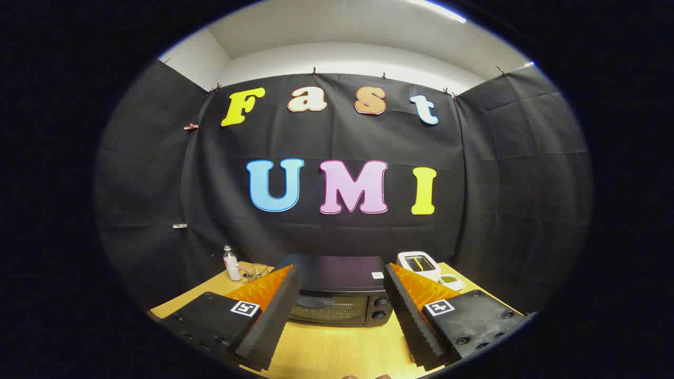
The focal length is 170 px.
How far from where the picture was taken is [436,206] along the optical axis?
36.49 inches

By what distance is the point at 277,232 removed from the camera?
2.785 feet

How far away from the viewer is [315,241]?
2.838ft

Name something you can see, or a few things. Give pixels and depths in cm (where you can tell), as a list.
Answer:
- small bottle [230,264]: 53.5 cm
- pale wooden table [337,350]
- wire basket [256,272]
- small white dish [452,281]: 50.5 cm
- glass door panel [329,308]
- white tray [418,263]: 51.1 cm

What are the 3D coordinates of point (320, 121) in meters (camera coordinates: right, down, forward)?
(-0.120, -0.481, 0.880)

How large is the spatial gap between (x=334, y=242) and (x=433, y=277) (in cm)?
55.5

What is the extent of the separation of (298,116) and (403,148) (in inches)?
25.43

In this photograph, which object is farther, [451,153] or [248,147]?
[451,153]

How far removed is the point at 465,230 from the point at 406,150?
731mm

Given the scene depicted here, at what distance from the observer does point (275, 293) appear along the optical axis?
0.088 metres

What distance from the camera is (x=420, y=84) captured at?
3.175 feet

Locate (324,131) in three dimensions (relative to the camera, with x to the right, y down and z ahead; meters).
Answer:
(-0.098, -0.411, 0.883)

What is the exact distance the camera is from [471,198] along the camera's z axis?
0.919 meters

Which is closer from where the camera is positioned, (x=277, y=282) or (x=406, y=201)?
(x=277, y=282)

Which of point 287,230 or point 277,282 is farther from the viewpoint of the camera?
point 287,230

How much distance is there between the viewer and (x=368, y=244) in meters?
0.881

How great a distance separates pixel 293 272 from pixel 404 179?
0.902 m

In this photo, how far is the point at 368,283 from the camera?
1.166 feet
